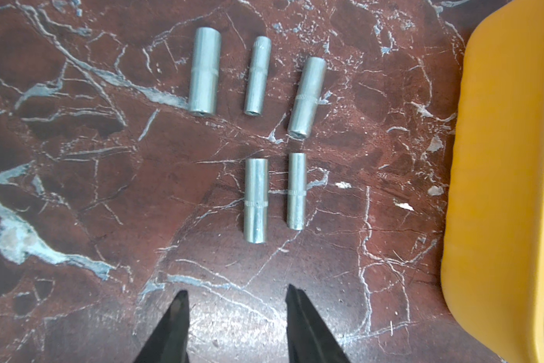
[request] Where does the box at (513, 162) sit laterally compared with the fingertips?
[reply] Right: 0.153 m
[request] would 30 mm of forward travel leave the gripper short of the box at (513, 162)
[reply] Yep
